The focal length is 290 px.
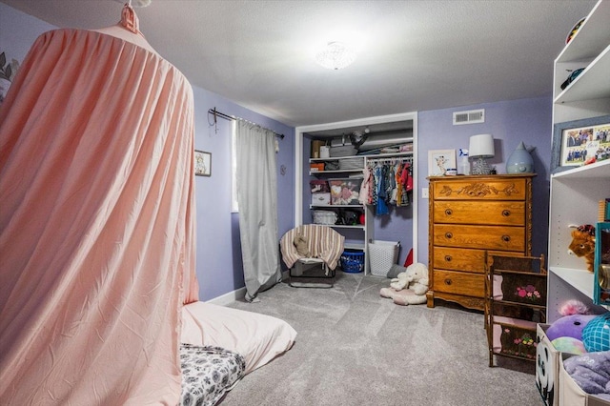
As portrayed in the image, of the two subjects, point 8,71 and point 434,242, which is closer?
point 8,71

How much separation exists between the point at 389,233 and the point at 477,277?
6.10 feet

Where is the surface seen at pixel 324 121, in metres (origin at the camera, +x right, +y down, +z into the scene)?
(0.29, -1.21, 4.26)

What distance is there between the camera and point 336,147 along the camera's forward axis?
4.81m

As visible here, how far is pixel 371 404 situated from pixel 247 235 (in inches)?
86.5

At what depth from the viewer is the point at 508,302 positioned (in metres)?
1.90

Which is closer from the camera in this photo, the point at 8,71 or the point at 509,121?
the point at 8,71

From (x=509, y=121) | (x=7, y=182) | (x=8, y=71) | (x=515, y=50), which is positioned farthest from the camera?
(x=509, y=121)

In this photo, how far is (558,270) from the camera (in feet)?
5.07

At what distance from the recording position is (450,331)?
8.19 ft

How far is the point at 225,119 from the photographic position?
331 cm

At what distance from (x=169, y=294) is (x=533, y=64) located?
3171 millimetres

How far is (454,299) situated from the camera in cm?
295

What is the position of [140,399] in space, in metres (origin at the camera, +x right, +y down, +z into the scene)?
(-0.62, 0.74, 1.07)

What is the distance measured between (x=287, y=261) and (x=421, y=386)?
2295 millimetres

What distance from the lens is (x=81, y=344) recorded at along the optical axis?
0.90 meters

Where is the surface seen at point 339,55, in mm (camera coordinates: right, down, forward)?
(252, -1065, 2066)

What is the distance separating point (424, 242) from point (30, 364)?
3.79 meters

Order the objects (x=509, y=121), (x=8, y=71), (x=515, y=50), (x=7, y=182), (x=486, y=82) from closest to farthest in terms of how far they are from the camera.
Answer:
(x=7, y=182)
(x=8, y=71)
(x=515, y=50)
(x=486, y=82)
(x=509, y=121)

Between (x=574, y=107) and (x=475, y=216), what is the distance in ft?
5.00

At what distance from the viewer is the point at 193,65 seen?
8.00 ft

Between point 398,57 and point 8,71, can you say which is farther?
point 398,57

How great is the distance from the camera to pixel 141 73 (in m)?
0.97
